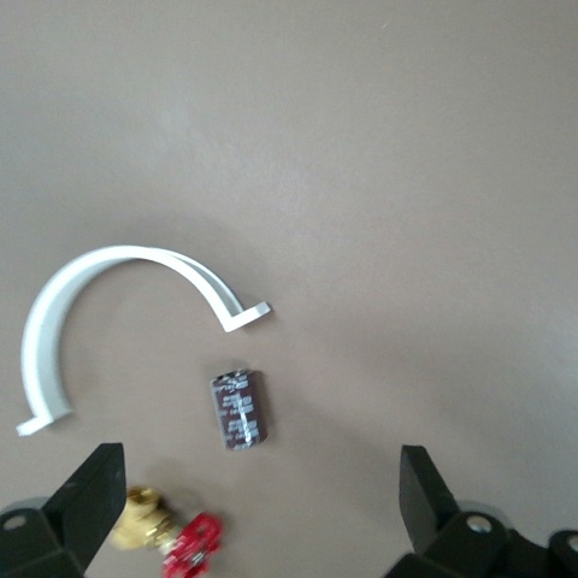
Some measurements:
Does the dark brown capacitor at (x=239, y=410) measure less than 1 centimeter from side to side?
nope
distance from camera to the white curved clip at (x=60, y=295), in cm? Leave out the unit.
33.3
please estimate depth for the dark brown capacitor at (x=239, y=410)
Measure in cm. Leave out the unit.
30.1
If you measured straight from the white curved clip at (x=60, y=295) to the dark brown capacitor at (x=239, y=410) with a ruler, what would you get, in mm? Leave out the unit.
154
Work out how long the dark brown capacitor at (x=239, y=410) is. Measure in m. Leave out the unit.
0.049
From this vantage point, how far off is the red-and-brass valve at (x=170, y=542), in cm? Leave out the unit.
32.1
